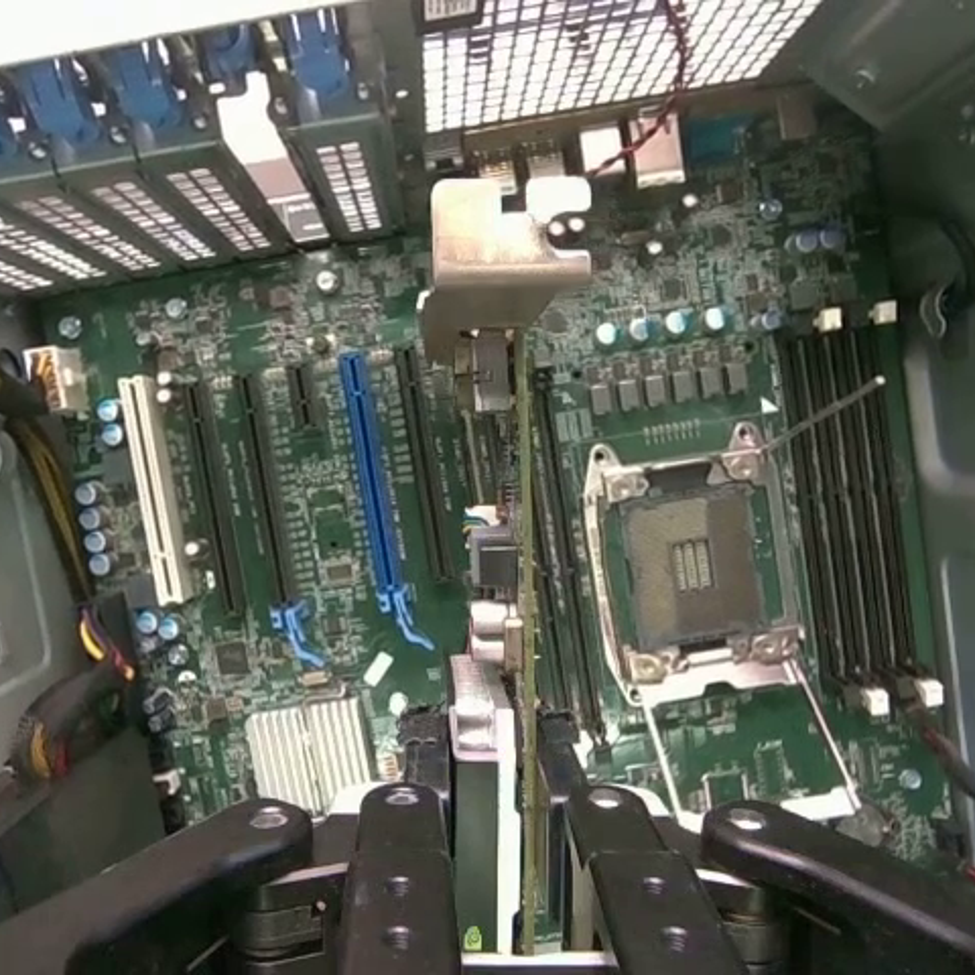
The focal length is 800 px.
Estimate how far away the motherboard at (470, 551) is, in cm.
30.8
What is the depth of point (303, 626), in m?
0.306
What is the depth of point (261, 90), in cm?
19.3
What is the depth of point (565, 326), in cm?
30.2
